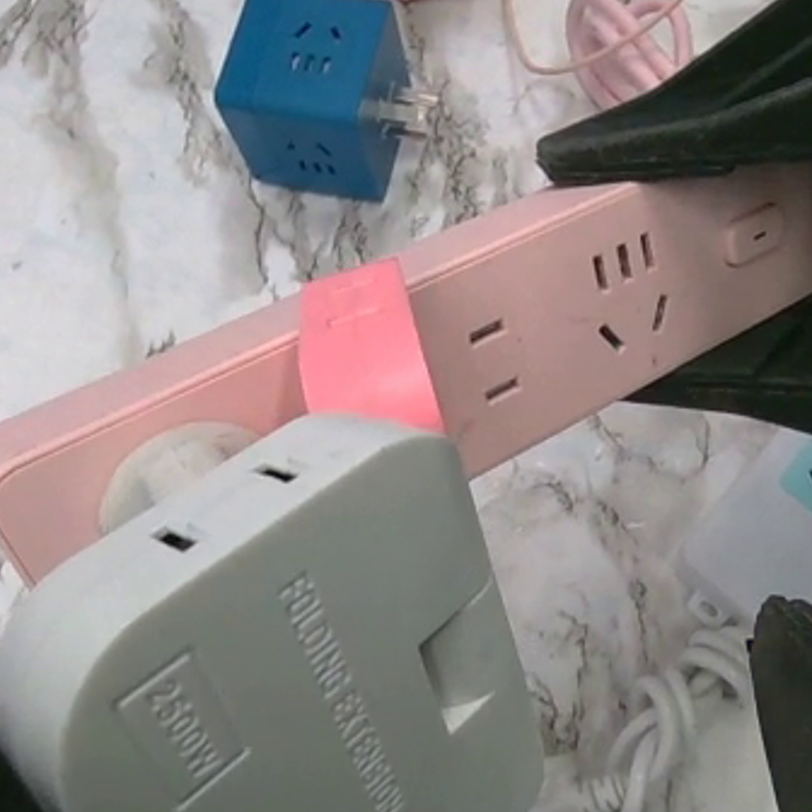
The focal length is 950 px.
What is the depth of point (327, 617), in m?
0.10
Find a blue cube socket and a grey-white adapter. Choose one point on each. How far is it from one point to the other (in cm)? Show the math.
Blue cube socket: pixel (312, 78), depth: about 36.4 cm
Grey-white adapter: pixel (259, 702), depth: about 9.4 cm
Gap across the image: about 19.3 cm
Depth gap = 36.4 - 9.4 = 27.0 cm
Straight-line distance = sqrt(gap across the image^2 + depth gap^2) = sqrt(19.3^2 + 27.0^2) = 33.2 cm
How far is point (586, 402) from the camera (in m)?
0.21
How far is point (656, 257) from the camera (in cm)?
20.1
